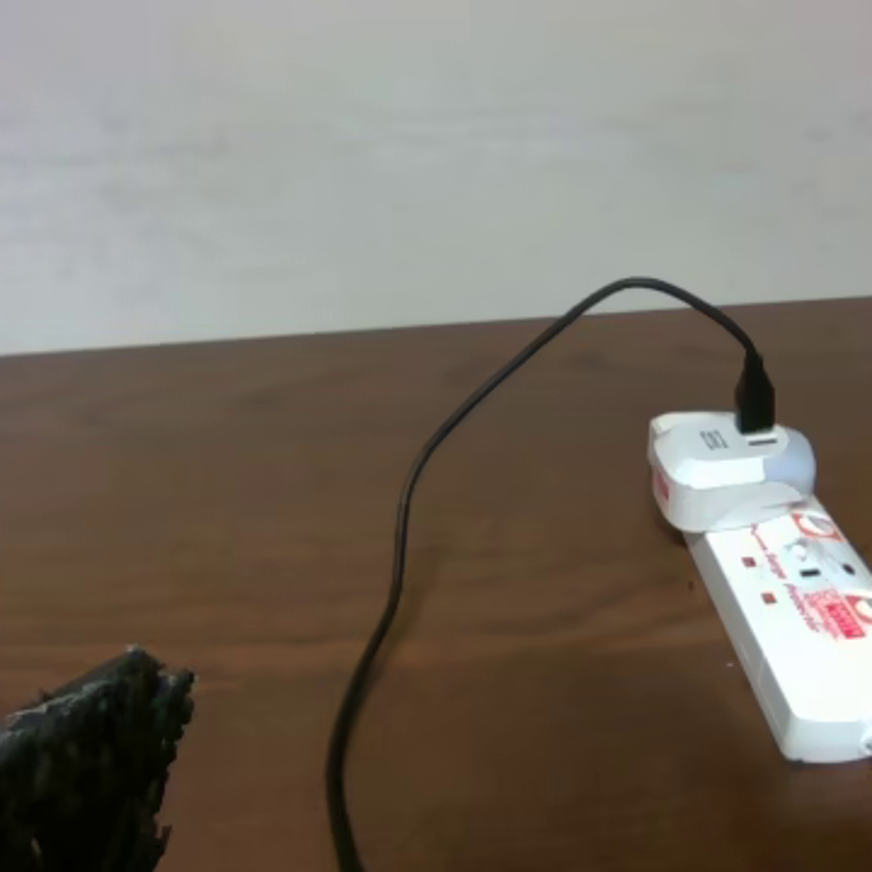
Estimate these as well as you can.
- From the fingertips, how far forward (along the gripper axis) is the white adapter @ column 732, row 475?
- 22.7 cm.
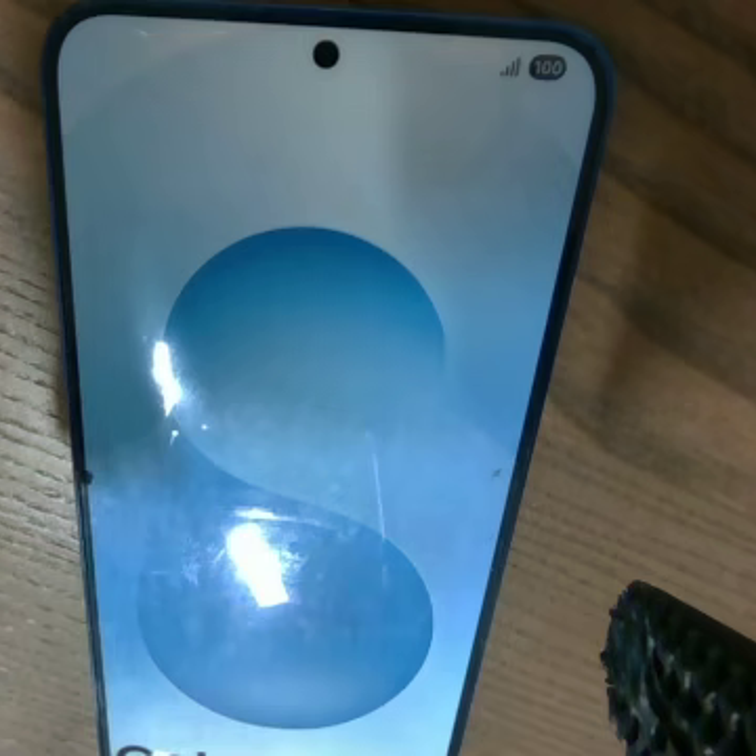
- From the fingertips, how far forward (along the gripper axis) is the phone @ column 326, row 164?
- 2.6 cm.
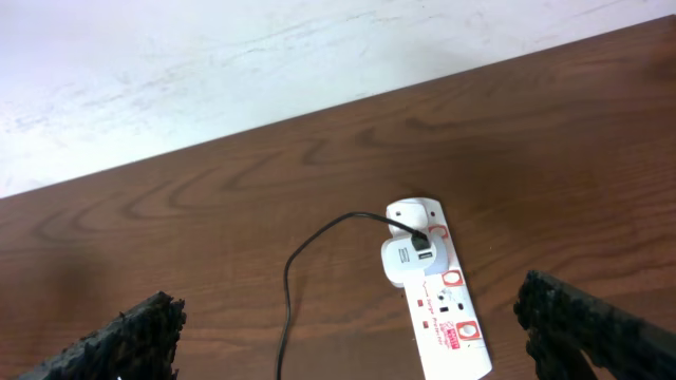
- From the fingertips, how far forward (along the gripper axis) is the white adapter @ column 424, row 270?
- 21.1 cm.
